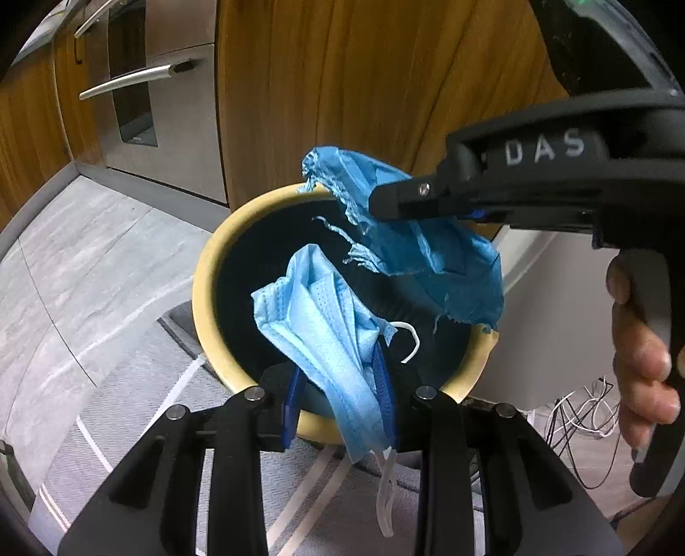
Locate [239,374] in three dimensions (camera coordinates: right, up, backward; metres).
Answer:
(-0.061, -0.057, -0.146)

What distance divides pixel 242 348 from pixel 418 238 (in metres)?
0.143

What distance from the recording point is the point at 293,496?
0.422ft

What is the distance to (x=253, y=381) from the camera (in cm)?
14.6

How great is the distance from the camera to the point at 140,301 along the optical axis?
428 mm

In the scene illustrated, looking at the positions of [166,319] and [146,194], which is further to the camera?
[146,194]

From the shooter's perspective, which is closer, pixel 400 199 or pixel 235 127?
pixel 400 199

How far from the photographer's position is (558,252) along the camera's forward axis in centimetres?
16.7

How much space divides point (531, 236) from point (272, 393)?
228 mm

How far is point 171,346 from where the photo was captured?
17.6 centimetres

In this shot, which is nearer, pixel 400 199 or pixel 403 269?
pixel 400 199

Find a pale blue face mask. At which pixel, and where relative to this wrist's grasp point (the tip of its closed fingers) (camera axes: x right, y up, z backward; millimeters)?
(317, 325), offset (-8, 18, 30)

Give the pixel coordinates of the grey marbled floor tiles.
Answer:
(86, 265)

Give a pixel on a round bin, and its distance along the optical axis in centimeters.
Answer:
(206, 300), 17.3 centimeters

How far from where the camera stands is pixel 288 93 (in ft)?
0.858

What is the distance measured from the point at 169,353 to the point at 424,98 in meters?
0.336

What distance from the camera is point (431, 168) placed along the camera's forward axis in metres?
0.274

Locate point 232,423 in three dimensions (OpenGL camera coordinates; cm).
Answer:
(-2.9, -3.9, -6.1)

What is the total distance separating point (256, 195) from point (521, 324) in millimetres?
430

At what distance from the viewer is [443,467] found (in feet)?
0.153

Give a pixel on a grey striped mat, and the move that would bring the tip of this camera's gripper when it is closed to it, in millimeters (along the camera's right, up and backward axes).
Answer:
(141, 385), offset (-154, -47, -21)
